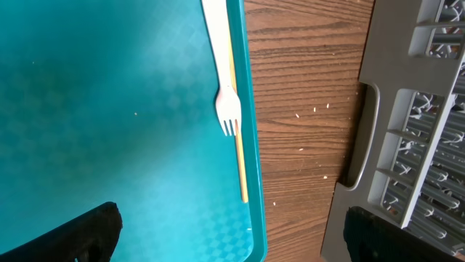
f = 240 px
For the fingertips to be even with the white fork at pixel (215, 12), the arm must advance 0.168 meters.
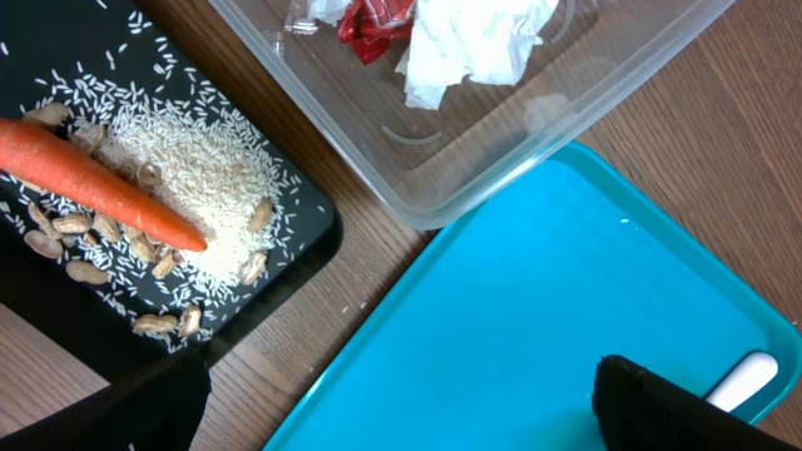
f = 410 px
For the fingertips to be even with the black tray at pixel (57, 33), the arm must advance 0.192 meters.
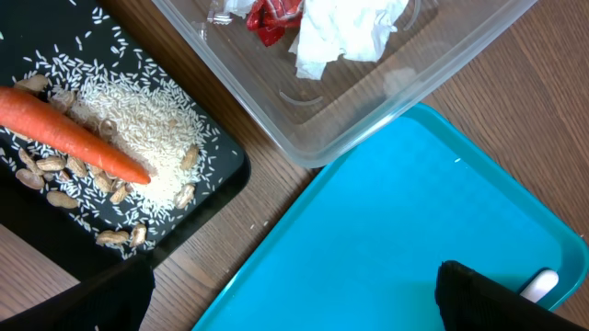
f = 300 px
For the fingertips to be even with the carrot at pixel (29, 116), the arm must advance 0.148 meters.
